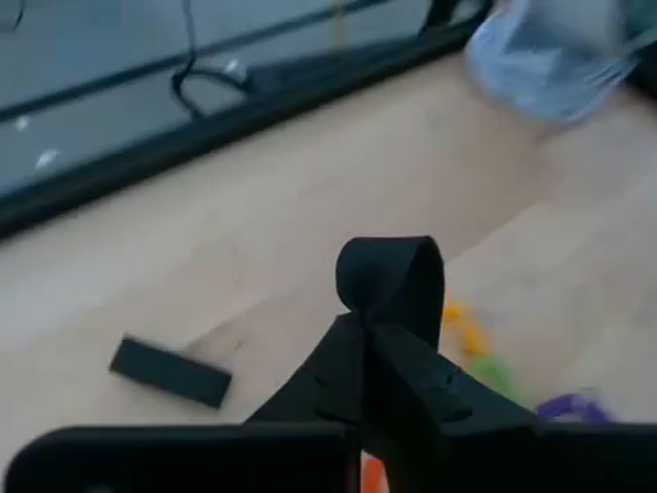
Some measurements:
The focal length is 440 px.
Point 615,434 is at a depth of 1.4 inches.
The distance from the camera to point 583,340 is 10.9 inches.
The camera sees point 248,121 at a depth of 12.4 inches.
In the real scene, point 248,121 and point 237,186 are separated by 2.0 inches, point to point.
